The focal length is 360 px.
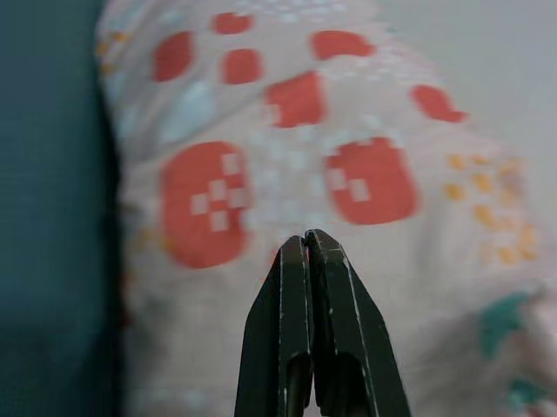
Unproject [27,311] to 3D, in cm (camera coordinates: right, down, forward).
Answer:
(-15.9, 6.3, 22.2)

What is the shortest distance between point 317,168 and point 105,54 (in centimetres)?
30.0

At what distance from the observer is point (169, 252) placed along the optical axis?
239 mm

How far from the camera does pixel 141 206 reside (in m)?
0.25

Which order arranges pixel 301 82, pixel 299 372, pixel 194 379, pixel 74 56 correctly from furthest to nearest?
pixel 74 56
pixel 301 82
pixel 194 379
pixel 299 372

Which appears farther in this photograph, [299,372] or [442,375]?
[442,375]

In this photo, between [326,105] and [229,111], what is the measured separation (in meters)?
0.08

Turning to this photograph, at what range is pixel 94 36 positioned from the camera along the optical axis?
0.41 metres

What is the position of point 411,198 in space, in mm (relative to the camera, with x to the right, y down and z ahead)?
(88, -8, 248)

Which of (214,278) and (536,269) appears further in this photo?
(536,269)

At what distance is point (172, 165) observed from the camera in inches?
10.05

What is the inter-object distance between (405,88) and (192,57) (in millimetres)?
189

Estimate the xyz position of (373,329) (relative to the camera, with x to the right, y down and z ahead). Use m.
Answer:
(0.018, 0.024, 0.071)

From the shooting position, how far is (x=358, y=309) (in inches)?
2.91

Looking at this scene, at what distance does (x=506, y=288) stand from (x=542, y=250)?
6.7 centimetres

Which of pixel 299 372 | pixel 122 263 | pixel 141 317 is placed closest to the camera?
pixel 299 372

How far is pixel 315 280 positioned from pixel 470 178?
8.64 inches

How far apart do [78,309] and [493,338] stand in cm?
29.6

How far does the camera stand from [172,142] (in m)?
0.28

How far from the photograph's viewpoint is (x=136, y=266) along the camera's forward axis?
9.83 inches

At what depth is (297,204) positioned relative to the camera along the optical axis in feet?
0.81

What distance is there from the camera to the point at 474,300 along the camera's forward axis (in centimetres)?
22.4

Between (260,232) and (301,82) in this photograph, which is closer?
(260,232)
